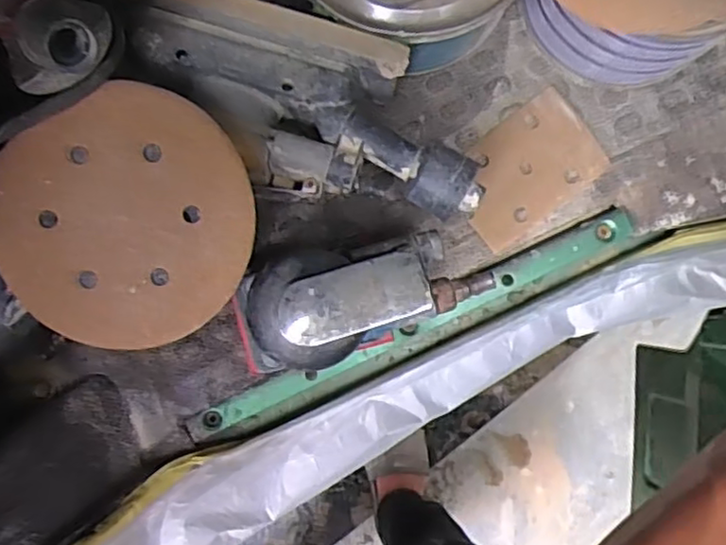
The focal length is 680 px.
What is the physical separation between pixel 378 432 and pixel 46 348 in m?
0.233

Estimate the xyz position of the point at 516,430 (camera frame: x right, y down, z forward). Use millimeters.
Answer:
(266, 275, 1194)

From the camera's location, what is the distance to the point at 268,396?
0.456 metres

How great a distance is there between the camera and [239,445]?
1.499 feet

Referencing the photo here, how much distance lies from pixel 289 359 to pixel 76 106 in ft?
0.598

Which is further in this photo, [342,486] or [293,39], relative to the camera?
[342,486]

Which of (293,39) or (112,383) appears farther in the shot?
(112,383)

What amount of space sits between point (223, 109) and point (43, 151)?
10.6 centimetres

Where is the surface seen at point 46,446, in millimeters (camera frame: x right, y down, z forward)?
(-193, 106, 397)

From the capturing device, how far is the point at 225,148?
0.375 meters

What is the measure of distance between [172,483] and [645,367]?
771 mm

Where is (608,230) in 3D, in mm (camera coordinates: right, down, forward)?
(168, -28, 482)

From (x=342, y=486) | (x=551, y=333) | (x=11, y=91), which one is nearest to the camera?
(x=11, y=91)

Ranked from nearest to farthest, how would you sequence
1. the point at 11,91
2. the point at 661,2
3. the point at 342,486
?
the point at 11,91 → the point at 661,2 → the point at 342,486

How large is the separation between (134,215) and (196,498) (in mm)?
191

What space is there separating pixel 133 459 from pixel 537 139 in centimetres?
35.0

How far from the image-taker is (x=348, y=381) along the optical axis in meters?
0.484

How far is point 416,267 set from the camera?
38.0cm

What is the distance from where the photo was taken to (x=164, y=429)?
457 millimetres

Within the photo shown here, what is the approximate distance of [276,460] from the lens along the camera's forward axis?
1.502 ft

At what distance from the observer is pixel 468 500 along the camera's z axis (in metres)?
1.159

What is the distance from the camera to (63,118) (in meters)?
0.364
